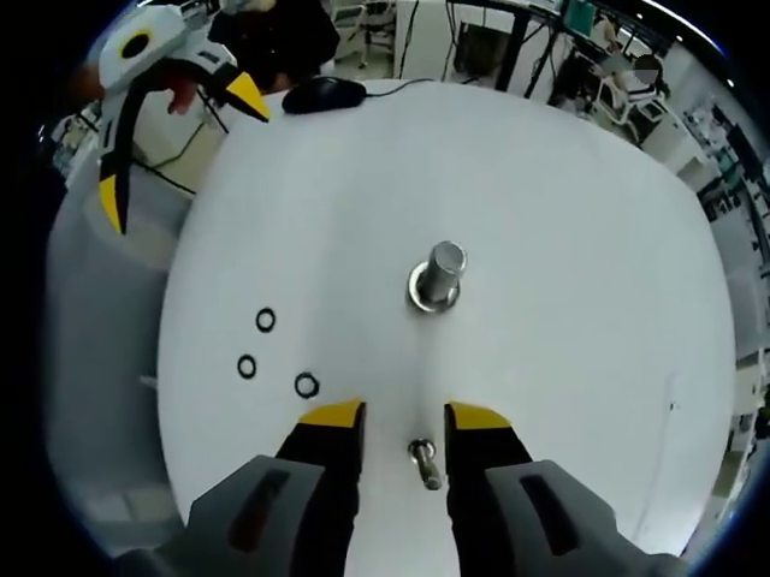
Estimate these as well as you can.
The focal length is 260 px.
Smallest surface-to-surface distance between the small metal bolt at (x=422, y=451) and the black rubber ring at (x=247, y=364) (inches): 4.9
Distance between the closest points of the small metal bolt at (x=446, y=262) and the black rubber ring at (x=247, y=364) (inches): 5.2
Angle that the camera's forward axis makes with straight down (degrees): 18
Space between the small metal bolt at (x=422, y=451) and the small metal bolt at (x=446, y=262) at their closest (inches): 3.7
